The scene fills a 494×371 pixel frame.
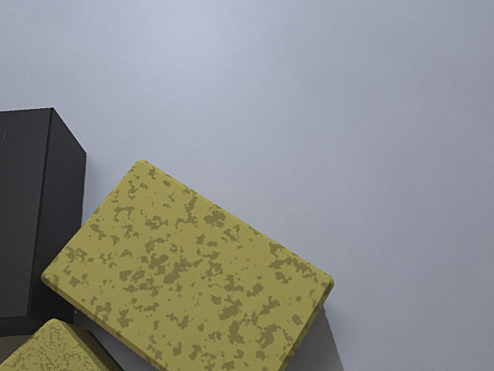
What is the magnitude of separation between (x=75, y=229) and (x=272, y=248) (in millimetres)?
98

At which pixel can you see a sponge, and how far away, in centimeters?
[187, 280], 17.1 centimeters

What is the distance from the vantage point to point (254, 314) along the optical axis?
0.544 ft

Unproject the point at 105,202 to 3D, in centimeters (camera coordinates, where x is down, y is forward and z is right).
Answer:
(0.7, 18.5, -5.7)

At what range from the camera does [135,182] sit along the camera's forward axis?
18.8cm

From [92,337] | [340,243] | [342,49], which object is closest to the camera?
[92,337]

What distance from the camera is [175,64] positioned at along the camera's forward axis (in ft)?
0.85

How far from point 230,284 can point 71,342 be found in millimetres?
60

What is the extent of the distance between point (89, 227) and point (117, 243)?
14mm

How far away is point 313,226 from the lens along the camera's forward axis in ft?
0.72

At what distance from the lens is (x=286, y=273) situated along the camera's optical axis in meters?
0.17

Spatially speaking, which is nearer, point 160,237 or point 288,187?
point 160,237

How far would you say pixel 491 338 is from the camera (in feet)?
0.65

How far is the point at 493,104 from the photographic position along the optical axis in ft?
0.81

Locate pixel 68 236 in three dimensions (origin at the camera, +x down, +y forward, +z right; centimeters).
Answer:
(2.3, 20.5, -8.0)

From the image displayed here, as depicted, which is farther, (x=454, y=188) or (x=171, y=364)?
(x=454, y=188)

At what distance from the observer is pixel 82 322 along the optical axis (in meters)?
0.20

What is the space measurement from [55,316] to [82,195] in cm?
6.3
